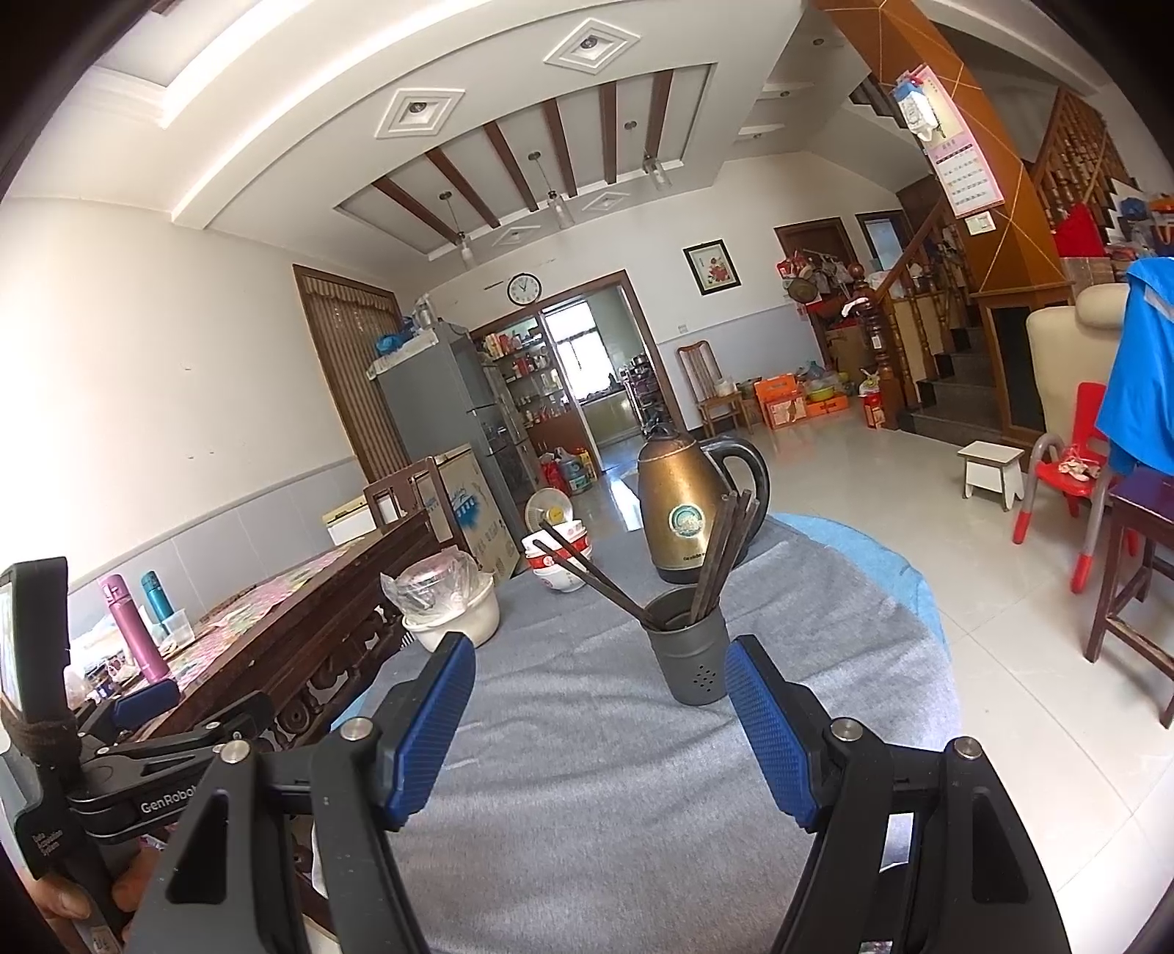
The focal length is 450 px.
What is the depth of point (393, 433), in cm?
306.5
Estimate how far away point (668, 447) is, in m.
0.649
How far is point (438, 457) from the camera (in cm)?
229.3
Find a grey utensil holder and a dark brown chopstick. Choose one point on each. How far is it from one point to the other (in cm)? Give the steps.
Grey utensil holder: at (690, 654), depth ~ 40.0 cm
Dark brown chopstick: at (596, 584), depth ~ 40.7 cm
Offset in the image plane ~ 10.9 cm
Depth offset = 40.7 - 40.0 = 0.7 cm
Distance = sqrt(offset in the image plane**2 + depth offset**2) = sqrt(10.9**2 + 0.7**2) = 10.9 cm
